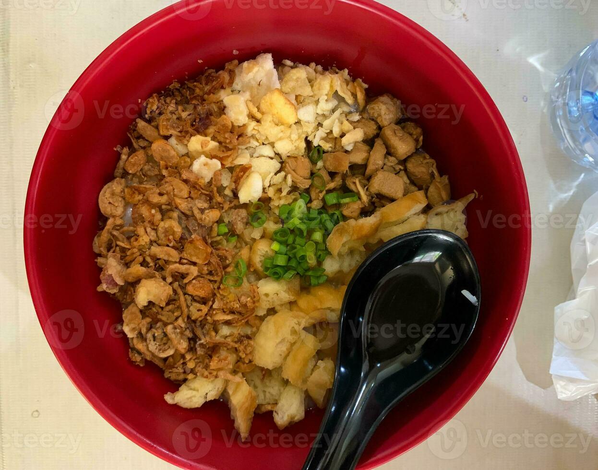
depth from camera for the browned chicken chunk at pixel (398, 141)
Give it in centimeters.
Somewhere near 23.4 centimeters.
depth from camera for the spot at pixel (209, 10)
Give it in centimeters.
Somewhere near 21.6 centimeters.
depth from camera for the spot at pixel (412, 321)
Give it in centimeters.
Somewhere near 22.1 centimeters.
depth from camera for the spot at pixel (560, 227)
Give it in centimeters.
Somewhere near 26.0 centimeters.
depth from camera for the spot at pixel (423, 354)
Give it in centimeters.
Somewhere near 22.1 centimeters.
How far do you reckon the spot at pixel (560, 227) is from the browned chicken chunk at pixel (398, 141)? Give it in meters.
Close to 0.088 meters.
